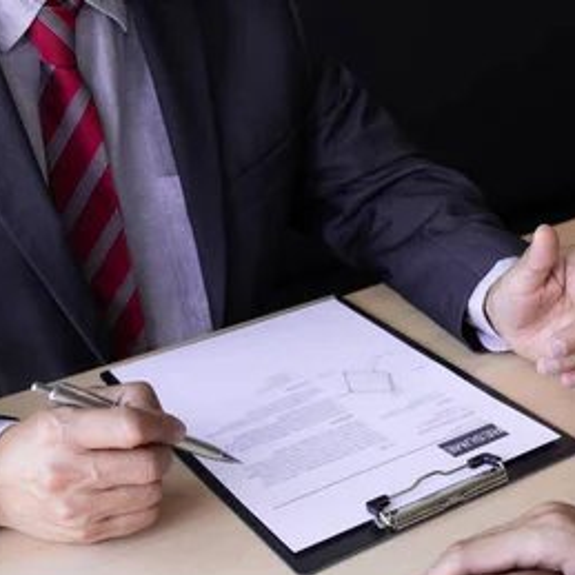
Give the depth of the black clipboard near (x=380, y=507) relative to the camera.

979 millimetres

Give me the depth of the silver pen near (x=98, y=402).

990 millimetres

How far does the camera sit from the spot at (x=456, y=251)?

1235 millimetres

Distance of the white document on clipboard near (x=329, y=416) from the lens?

1073 millimetres

what depth is the spot at (x=72, y=558) at

974 millimetres

Give me the range from the camera to the spot at (x=65, y=456).

960 millimetres

